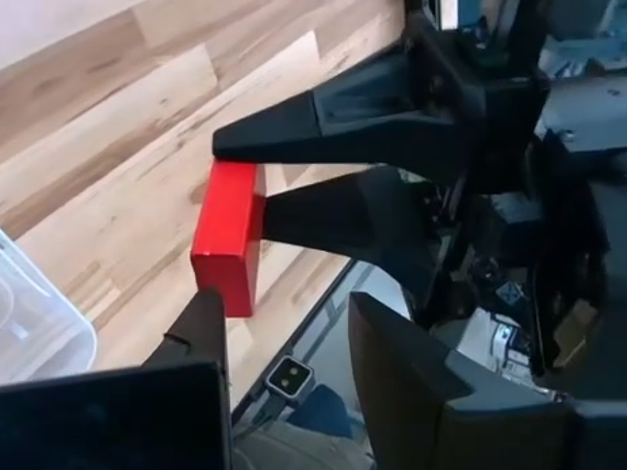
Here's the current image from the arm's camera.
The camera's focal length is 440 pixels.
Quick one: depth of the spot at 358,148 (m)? 0.14 m
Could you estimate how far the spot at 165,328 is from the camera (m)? 0.38 m
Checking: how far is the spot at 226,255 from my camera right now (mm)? 122 mm
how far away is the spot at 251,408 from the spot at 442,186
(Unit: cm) 44 cm
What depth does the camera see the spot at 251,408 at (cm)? 51 cm
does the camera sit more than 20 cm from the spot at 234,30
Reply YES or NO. YES
